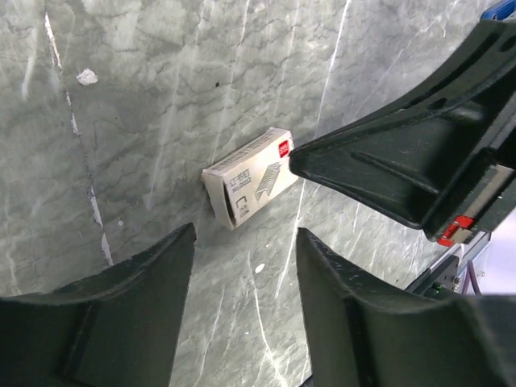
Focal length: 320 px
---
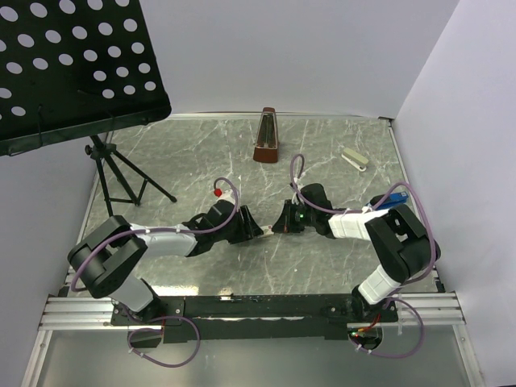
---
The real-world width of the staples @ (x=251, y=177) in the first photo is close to 3.4 centimeters.
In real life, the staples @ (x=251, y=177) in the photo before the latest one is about 5.1 centimeters long.
